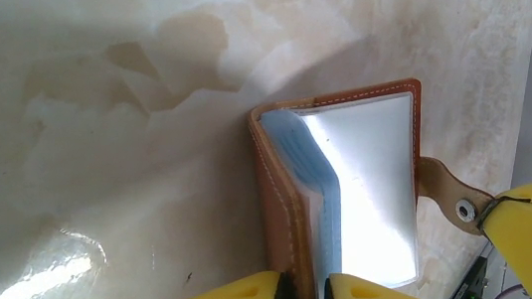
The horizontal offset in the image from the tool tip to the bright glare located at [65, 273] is 6 cm left.
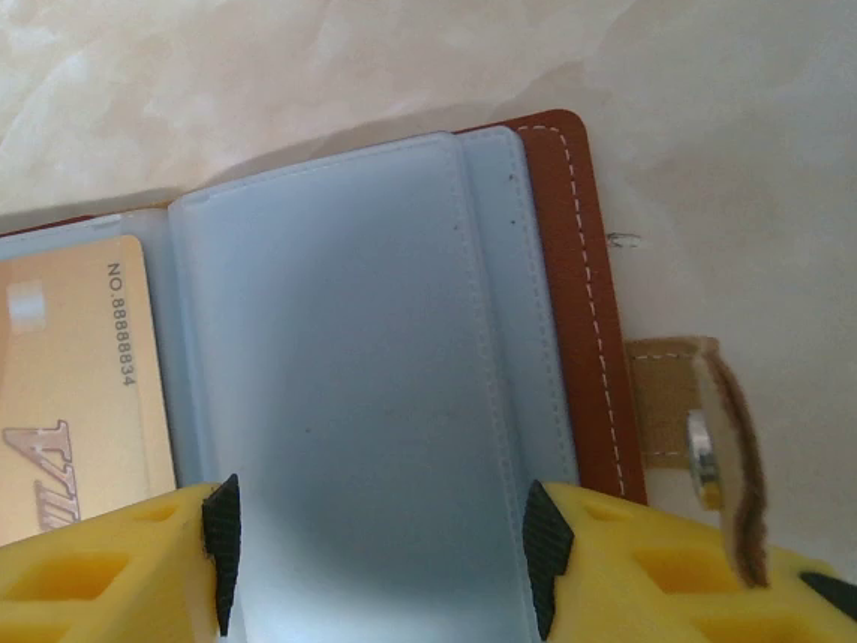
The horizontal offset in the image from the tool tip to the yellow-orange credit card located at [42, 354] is 7 cm left.
